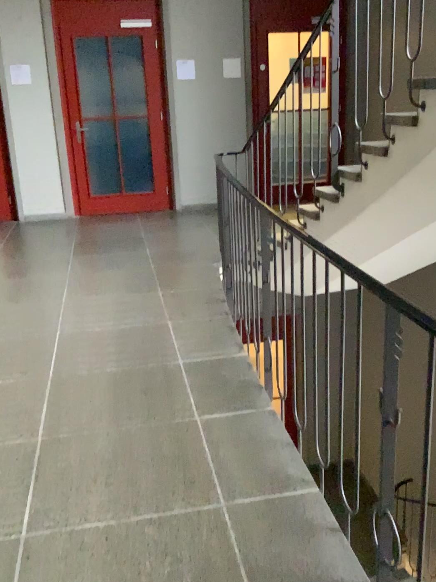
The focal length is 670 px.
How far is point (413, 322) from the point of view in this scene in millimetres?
1709

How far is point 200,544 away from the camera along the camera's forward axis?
7.20 feet

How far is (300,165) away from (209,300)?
3.71 ft

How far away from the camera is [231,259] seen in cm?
352

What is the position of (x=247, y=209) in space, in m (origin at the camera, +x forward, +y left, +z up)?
(3.36, -0.15, 0.41)

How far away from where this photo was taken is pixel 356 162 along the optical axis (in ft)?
12.0

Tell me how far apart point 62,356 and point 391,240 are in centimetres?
206

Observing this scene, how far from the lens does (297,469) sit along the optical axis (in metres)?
2.61

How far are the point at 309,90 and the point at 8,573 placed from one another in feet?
10.7

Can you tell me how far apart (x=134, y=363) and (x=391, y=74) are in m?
1.99

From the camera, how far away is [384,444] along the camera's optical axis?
69.5 inches

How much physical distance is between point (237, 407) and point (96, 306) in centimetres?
185

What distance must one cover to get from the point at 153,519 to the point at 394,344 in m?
1.12

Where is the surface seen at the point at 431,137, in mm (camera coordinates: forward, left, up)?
(2943, -952, 683)

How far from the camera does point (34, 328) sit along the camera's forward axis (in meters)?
4.30

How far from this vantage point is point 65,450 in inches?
110

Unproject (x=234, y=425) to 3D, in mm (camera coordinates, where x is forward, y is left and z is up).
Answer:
(2973, -74, -601)

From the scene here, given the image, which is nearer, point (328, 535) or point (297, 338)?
point (328, 535)

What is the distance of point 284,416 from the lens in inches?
117
